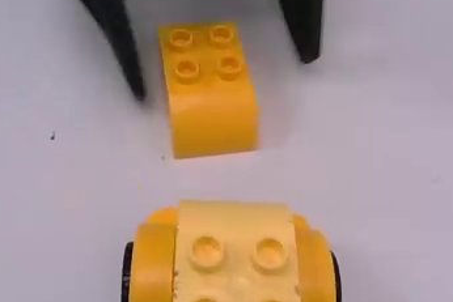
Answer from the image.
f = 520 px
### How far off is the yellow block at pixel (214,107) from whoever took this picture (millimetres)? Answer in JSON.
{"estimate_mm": 186}

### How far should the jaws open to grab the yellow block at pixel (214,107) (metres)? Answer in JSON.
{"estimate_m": 0.031}

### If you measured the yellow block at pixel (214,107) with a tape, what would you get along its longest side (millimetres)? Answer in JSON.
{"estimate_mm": 53}

